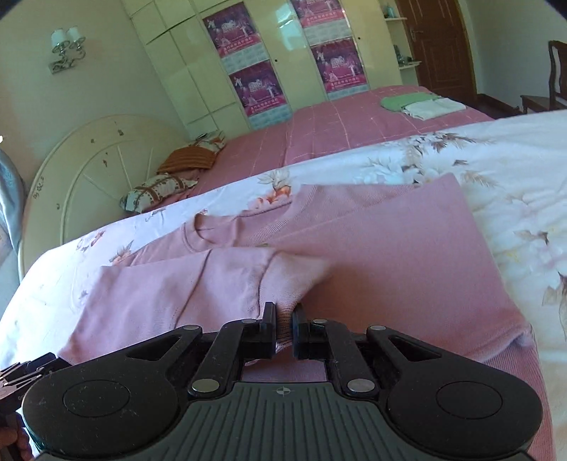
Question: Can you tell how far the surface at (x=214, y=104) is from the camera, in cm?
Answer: approximately 212.6 cm

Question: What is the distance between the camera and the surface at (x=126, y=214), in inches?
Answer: approximately 52.6 in

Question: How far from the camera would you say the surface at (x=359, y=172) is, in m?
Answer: approximately 0.328 m

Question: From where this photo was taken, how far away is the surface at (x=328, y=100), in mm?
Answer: approximately 2081 mm

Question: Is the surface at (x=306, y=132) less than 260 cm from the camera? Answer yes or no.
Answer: yes

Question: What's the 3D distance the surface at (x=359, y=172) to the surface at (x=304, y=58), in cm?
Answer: approximately 213.8 cm

